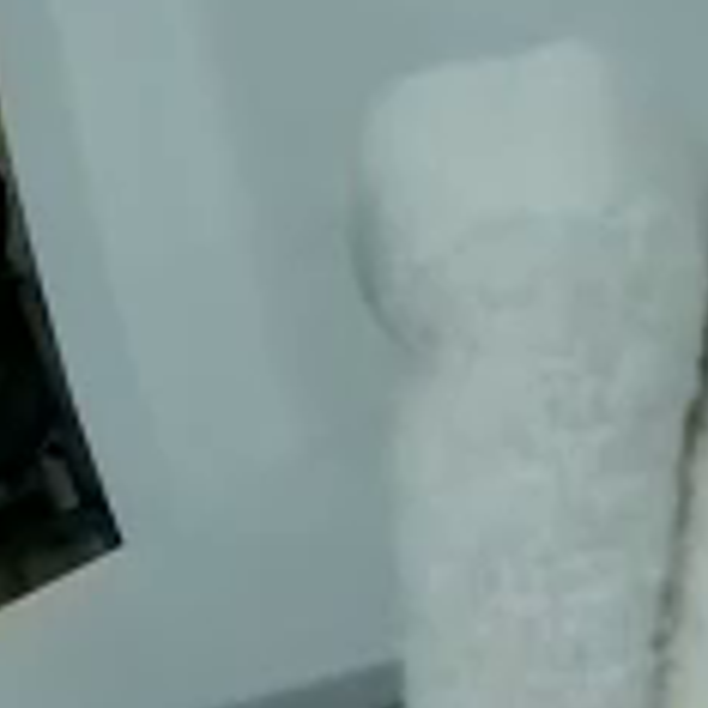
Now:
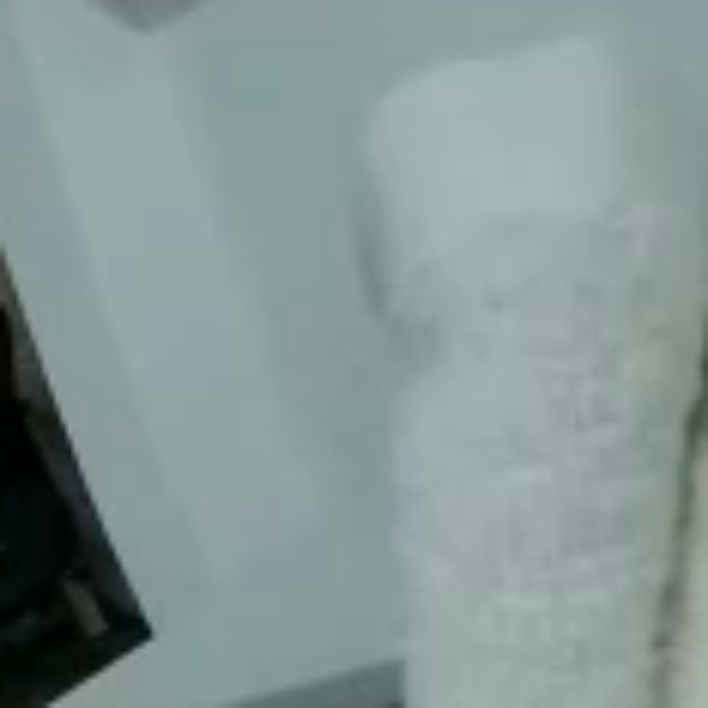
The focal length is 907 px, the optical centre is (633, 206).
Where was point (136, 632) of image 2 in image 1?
[106, 530]
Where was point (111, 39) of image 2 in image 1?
out of view
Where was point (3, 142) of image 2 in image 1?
[11, 14]
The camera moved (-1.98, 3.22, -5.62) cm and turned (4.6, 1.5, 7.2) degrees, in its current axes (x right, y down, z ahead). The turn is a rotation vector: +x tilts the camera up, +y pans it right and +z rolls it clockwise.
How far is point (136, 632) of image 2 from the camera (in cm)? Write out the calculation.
In image 1: (106, 530)
Lens distortion: too large to triangulate
Estimated depth ≈ 207.8 cm
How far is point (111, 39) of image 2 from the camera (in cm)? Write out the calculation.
In image 1: out of view, so can't triangulate
Estimated depth ≈ 126.5 cm
